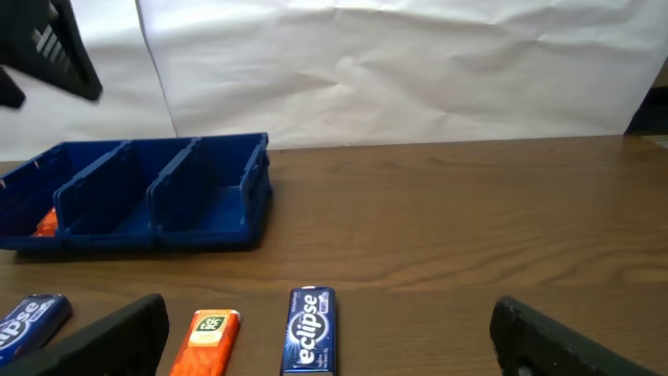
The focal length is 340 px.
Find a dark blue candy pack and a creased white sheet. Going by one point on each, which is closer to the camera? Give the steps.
Dark blue candy pack: pixel (309, 349), depth ≈ 24.3 cm
Creased white sheet: pixel (347, 72), depth ≈ 53.5 cm
Depths: 24.3 < 53.5
Answer: dark blue candy pack
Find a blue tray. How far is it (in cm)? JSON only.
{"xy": [149, 194], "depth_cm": 34.3}
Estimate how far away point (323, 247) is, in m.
0.381
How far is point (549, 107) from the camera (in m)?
0.568
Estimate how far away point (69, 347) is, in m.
0.065
